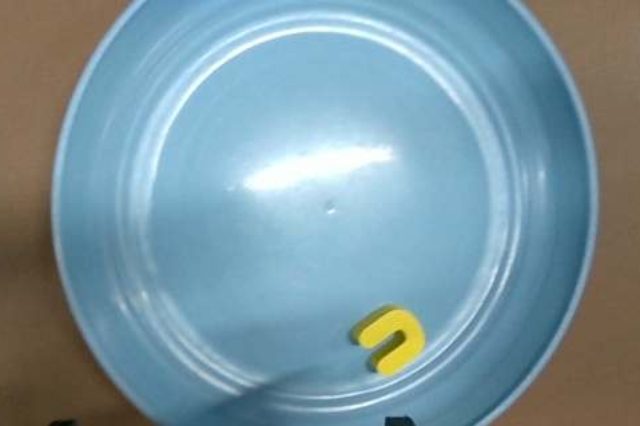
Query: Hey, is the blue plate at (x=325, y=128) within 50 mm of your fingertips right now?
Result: Nope
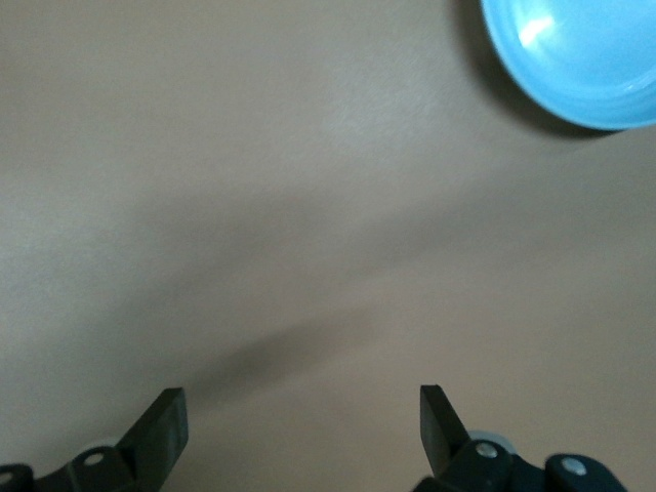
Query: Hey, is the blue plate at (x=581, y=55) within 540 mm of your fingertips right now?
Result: Yep
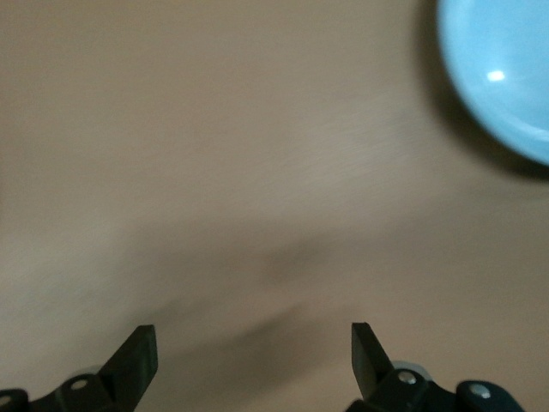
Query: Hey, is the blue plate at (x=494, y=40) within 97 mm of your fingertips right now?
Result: Nope
